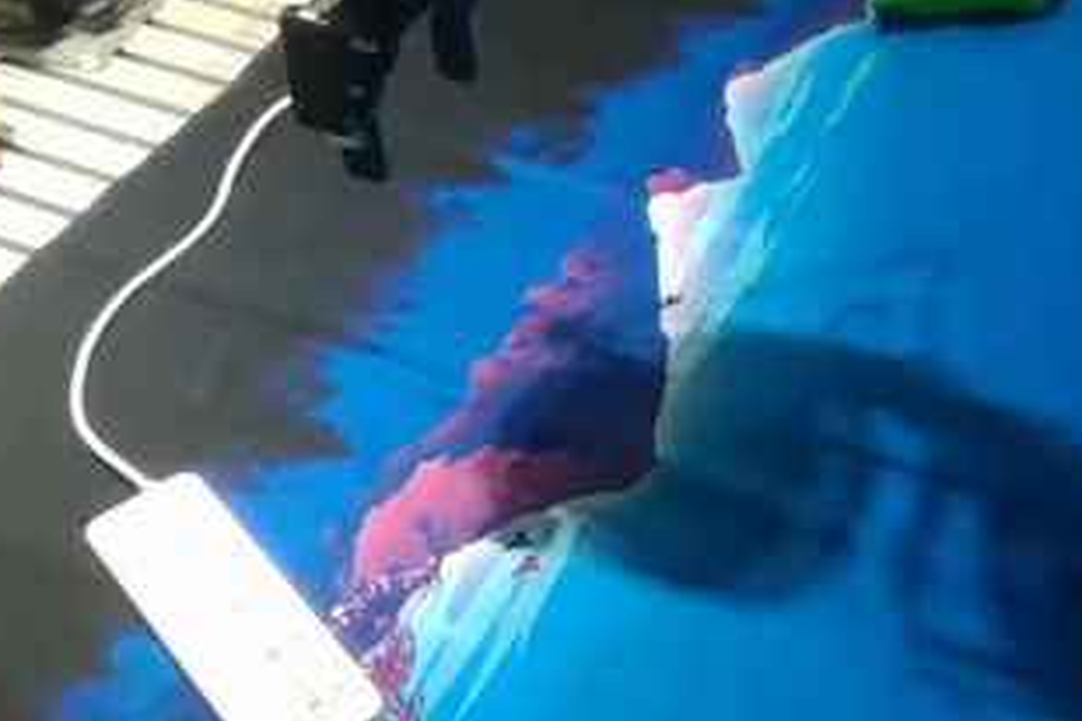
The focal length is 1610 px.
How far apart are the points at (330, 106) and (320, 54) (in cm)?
2.6
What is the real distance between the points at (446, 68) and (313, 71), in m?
0.134
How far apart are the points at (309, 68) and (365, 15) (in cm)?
3.7
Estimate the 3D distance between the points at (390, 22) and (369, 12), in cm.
1.2
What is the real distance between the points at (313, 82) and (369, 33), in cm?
4.1
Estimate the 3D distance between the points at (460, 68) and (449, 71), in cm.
0.8
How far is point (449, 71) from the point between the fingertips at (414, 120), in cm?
4.2
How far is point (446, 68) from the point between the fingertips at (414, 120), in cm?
4.2
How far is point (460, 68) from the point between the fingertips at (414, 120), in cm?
4.3
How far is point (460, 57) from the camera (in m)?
0.848
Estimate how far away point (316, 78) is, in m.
0.738
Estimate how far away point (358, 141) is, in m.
0.780
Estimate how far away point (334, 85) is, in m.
0.737
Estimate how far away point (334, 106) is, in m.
0.744
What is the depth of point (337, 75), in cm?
73.6
